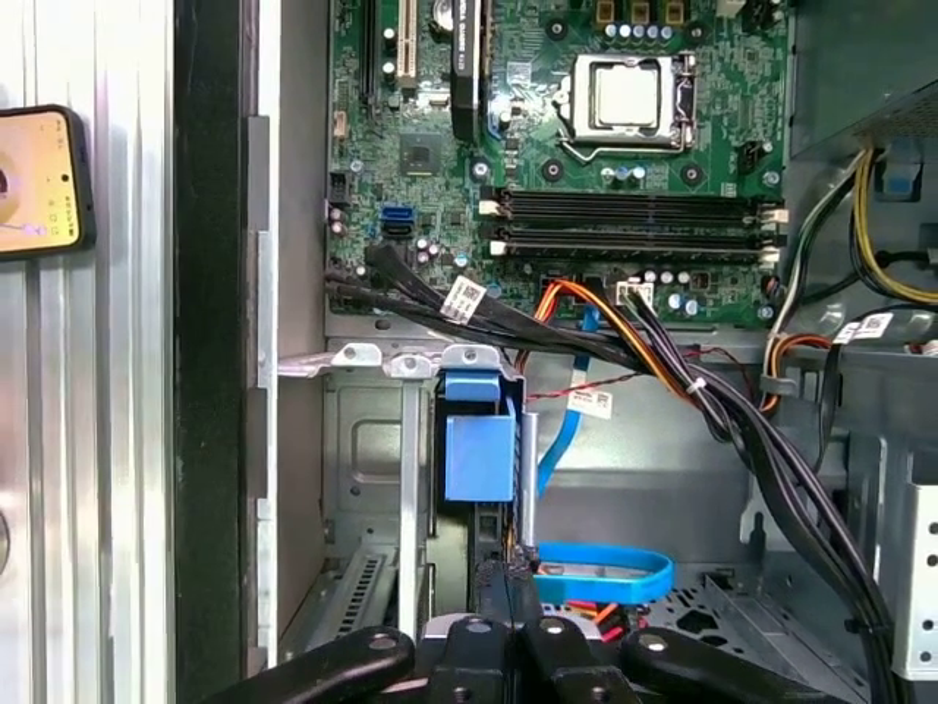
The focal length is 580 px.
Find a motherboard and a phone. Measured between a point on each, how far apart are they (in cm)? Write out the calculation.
Motherboard: pixel (586, 147), depth ≈ 30.9 cm
Phone: pixel (37, 179), depth ≈ 31.3 cm
Gap in the image plane ≈ 29.9 cm
Depth gap = 31.3 - 30.9 = 0.4 cm
Total distance = √(gap in the image plane² + depth gap²) = √(29.9² + 0.4²) = 29.9 cm
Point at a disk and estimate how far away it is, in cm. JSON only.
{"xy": [479, 448], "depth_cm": 17.6}
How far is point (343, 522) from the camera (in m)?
0.332
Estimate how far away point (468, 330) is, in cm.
25.3
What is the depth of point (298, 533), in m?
0.275
